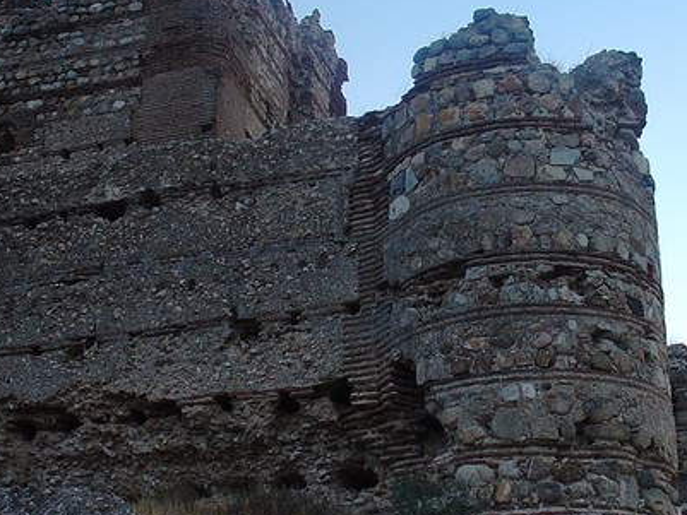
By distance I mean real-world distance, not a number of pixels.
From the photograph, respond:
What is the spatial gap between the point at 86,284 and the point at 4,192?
1.83 meters

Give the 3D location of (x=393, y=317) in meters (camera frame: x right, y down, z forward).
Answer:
(0.46, 0.56, 12.72)

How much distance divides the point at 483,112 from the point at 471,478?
3494 mm

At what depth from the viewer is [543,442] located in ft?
37.7

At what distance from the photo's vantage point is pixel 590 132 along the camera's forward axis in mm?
12710

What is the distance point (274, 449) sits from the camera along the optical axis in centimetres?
1305

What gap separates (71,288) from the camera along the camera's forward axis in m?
14.5

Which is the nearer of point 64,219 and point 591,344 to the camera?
point 591,344

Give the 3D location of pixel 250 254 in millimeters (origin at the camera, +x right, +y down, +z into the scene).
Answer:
(-928, -34, 13825)

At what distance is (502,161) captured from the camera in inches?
494

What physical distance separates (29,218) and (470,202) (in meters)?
5.37

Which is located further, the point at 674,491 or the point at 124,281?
the point at 124,281

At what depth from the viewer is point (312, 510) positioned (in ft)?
40.5

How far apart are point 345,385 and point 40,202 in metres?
4.50

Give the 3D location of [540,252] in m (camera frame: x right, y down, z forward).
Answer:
(1.76, -0.05, 12.17)

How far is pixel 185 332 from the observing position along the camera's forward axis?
13.8 metres

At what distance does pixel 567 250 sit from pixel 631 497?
2250 millimetres

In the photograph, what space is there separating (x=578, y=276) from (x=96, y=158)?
7114 mm

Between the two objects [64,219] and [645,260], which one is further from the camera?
[64,219]

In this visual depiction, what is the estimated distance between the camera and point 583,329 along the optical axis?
39.2ft

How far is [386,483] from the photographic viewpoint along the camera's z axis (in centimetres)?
1235
